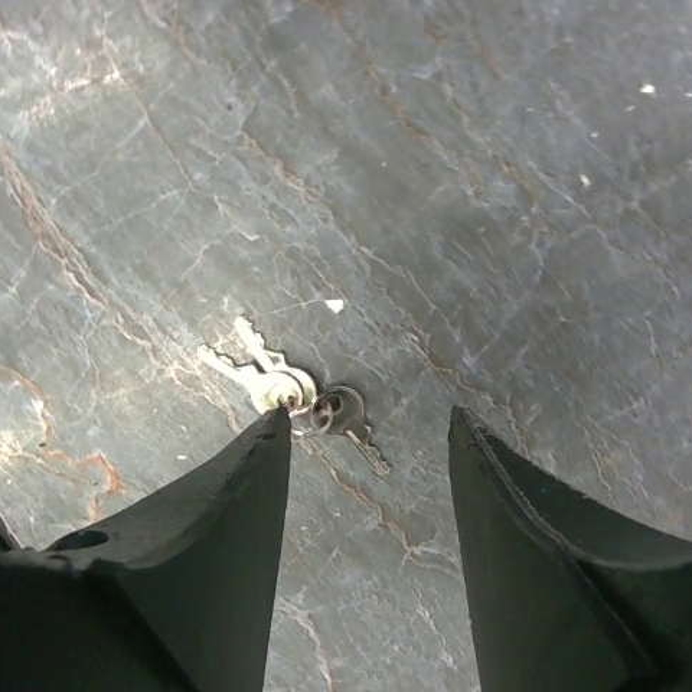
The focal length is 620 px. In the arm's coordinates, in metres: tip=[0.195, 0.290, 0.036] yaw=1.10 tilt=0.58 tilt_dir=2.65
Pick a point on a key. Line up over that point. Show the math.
Key: pixel (338, 411)
Where the gripper would land: (369, 376)
Offset right in the picture ≈ -0.009 m
Offset up in the picture ≈ -0.011 m
Picture right, in the arm's axes = (cos(yaw), sin(yaw)) = (cos(1.10), sin(1.10)) = (0.454, 0.891)
Picture up, in the arm's axes = (-sin(yaw), cos(yaw)) = (-0.891, 0.454)
Move = offset right × picture right + offset up × picture up = -0.009 × (0.454, 0.891) + (-0.011) × (-0.891, 0.454) = (0.006, -0.013) m
Target = tip + move = (0.195, 0.290) + (0.006, -0.013) = (0.201, 0.277) m
Distance to move = √(0.006² + (-0.013)²) = 0.014 m
Lined up to begin with (within 0.02 m)? 0.014 < 0.02, so yes
